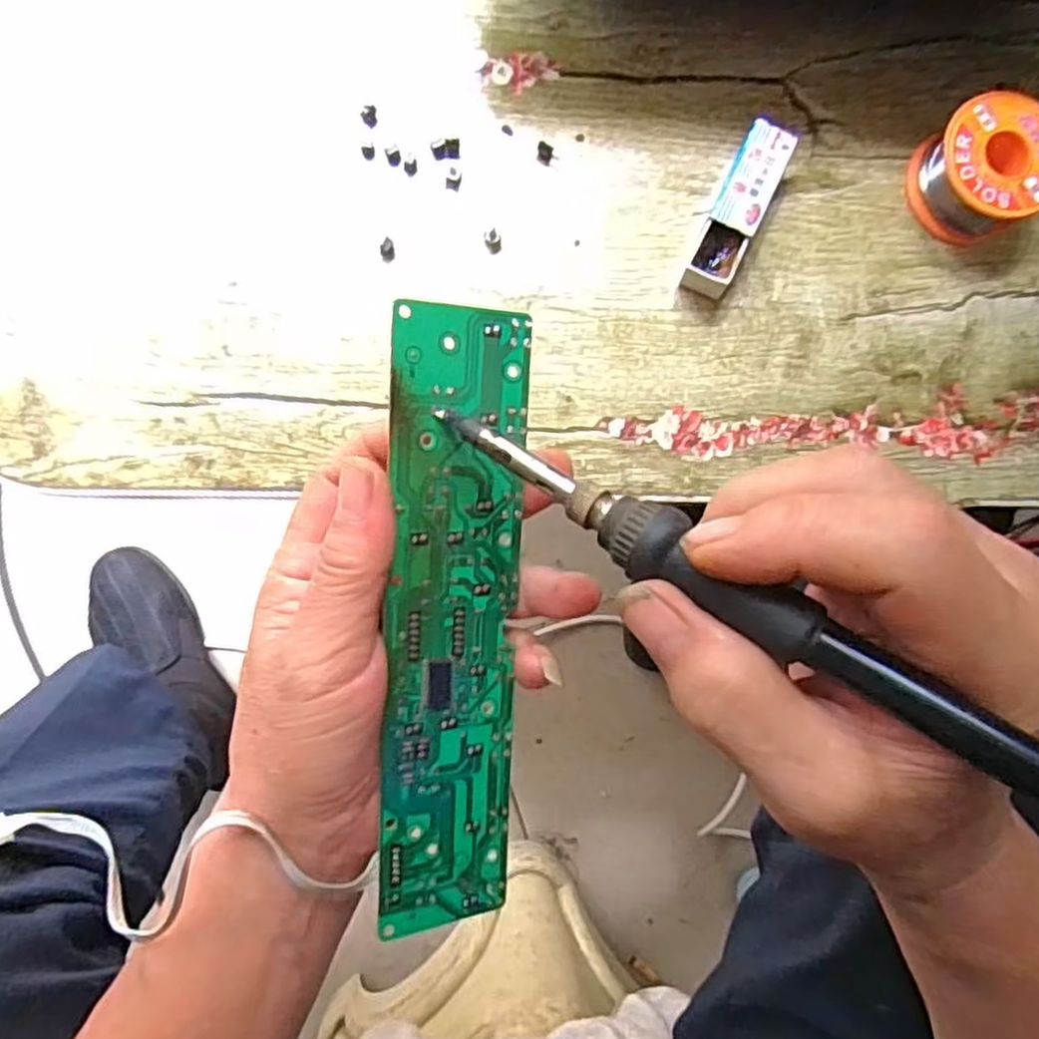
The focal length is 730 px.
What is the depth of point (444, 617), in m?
0.239
